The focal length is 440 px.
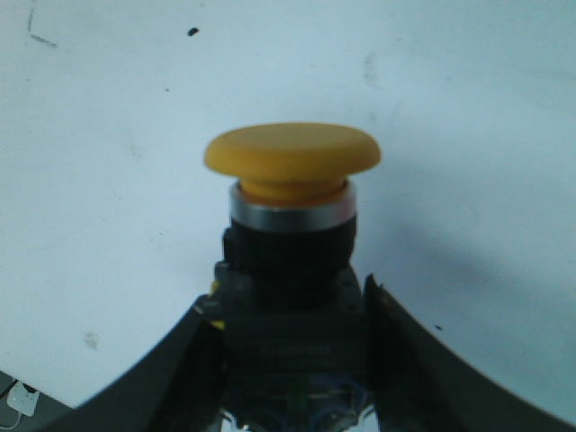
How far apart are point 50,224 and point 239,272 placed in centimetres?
19.8

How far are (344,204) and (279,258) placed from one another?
1.8cm

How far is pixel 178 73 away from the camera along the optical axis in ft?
0.78

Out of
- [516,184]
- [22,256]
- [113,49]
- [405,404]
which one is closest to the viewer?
[405,404]

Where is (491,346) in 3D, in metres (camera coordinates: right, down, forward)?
(0.105, 0.072, 0.228)

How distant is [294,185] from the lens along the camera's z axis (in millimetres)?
91

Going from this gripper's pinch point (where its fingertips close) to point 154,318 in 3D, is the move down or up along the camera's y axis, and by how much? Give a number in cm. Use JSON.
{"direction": "down", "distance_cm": 3.3}

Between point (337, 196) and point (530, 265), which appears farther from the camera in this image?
point (530, 265)

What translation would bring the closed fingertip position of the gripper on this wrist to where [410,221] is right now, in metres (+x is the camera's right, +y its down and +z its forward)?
(0.061, -0.024, 0.111)

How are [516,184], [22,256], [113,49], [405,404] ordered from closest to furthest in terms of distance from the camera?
[405,404] < [516,184] < [113,49] < [22,256]

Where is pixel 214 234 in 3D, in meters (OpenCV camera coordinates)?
(-0.039, 0.016, 0.245)

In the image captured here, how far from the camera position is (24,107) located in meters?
0.25

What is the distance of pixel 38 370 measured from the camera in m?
0.27

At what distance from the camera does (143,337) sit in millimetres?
260

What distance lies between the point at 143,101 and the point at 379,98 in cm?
12.5

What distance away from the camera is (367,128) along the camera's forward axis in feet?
0.74

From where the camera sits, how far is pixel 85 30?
0.24m

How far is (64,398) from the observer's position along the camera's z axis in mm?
274

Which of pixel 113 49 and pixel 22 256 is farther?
pixel 22 256

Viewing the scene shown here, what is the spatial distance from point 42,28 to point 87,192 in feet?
0.30

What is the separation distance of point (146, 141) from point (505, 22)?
0.19m

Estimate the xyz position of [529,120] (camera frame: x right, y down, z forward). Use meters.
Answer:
(0.116, -0.040, 0.212)

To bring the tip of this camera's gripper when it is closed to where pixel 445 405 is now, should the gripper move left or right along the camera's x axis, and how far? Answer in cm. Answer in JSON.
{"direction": "right", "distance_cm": 2.1}

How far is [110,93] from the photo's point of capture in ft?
0.80

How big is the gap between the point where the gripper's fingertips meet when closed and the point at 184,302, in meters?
0.15

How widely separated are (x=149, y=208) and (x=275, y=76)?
0.10 meters

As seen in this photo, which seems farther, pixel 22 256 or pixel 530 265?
pixel 22 256
